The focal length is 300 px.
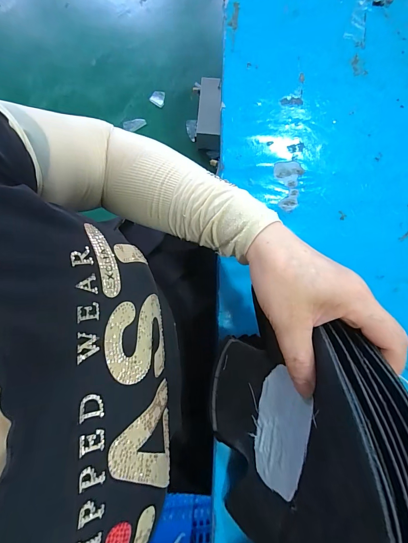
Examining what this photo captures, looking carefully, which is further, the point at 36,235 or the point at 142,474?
the point at 142,474

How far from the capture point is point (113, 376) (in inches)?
7.97

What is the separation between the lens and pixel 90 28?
1239 millimetres

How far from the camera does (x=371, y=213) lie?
1.126ft

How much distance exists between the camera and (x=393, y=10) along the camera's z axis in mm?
362

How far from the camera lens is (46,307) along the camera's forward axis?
0.177 m

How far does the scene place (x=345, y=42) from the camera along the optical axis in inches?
14.36

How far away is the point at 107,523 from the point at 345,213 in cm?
34.5

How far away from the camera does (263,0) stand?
1.225 feet

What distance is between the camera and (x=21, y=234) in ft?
0.574

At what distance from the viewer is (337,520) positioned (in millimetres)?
188

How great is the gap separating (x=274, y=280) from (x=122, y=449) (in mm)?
141

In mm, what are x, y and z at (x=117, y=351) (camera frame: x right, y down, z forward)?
(-55, 50, 207)

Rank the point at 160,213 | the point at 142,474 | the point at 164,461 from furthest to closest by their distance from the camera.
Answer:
the point at 160,213 > the point at 164,461 > the point at 142,474

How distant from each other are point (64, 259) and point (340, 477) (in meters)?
0.211

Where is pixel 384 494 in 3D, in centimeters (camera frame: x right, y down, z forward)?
(8.7, 10.5, 15.0)

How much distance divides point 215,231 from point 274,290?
0.230 feet

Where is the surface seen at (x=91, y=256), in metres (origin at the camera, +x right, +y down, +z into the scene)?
(-0.074, -0.012, 0.203)

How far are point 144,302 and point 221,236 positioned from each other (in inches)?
3.11

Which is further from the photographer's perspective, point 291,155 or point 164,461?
point 291,155

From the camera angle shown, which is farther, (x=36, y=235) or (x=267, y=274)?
(x=267, y=274)

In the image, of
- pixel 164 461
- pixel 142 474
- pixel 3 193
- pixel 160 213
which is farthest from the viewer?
pixel 160 213

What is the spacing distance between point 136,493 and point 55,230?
0.167 metres
